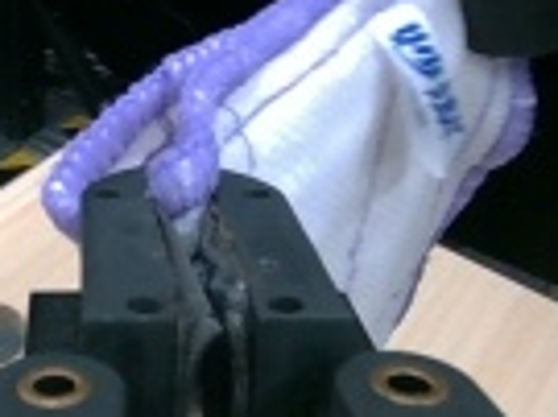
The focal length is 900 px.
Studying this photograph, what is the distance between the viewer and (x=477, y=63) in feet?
0.526

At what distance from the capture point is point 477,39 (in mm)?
159

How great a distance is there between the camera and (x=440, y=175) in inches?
6.06

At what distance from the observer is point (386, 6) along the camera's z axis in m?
0.146

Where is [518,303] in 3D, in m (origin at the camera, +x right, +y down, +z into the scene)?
(0.142, 0.058, 0.590)

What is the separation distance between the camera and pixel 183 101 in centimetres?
11.8

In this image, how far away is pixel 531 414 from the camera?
0.522 m

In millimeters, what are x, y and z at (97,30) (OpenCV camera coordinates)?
(-303, -296, 1462)

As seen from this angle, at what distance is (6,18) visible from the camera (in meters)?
1.456

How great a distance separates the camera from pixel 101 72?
1.519 m

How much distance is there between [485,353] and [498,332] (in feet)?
0.065

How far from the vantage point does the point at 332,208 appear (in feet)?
0.441

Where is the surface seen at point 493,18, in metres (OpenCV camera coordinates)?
(0.034, -0.032, 0.156)
